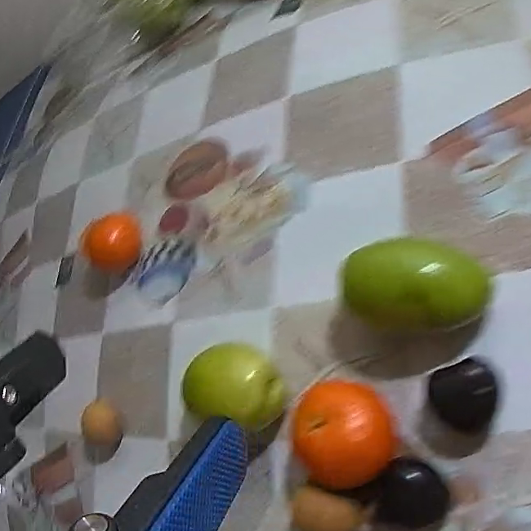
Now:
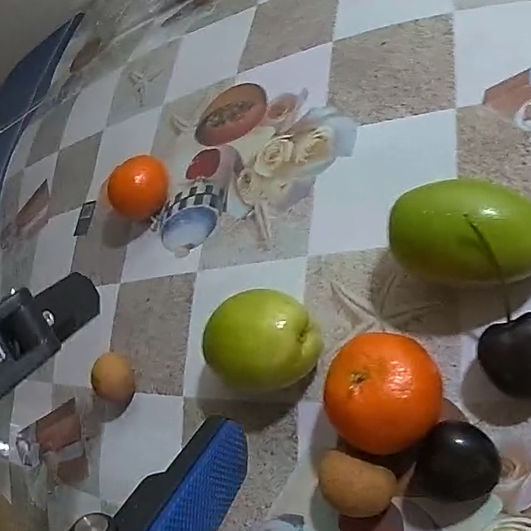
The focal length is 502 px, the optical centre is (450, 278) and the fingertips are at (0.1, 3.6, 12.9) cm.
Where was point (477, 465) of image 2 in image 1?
[431, 495]
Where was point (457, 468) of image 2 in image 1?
[412, 499]
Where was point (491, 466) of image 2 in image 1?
[444, 496]
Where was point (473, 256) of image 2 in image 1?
[416, 308]
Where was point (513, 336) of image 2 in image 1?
[454, 380]
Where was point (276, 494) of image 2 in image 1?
[256, 526]
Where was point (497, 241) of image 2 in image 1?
[436, 294]
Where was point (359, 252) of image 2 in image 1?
[318, 303]
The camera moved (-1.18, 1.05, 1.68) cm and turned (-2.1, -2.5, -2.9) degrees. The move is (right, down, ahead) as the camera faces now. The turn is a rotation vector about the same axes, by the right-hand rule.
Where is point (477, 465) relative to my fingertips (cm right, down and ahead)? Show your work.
In image 1: (431, 495)
Lens distortion: too large to triangulate
Depth by eye ≈ 14.4 cm
Right of the camera ≈ 0.8 cm
Down from the camera ≈ 5.6 cm
From the fingertips = (right, down, depth) - fingertips = (0.8, 5.6, 14.4) - (0.1, 3.6, 12.9) = (0.7, 2.0, 1.5) cm
Would the fingertips close on that exact spot? no
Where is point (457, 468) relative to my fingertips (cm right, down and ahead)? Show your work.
In image 1: (412, 499)
Lens distortion: too large to triangulate
Depth by eye ≈ 14.4 cm
Right of the camera ≈ 0.2 cm
Down from the camera ≈ 5.7 cm
From the fingertips = (right, down, depth) - fingertips = (0.2, 5.7, 14.4) - (0.1, 3.6, 12.9) = (0.1, 2.1, 1.5) cm
Would the fingertips close on that exact spot? no
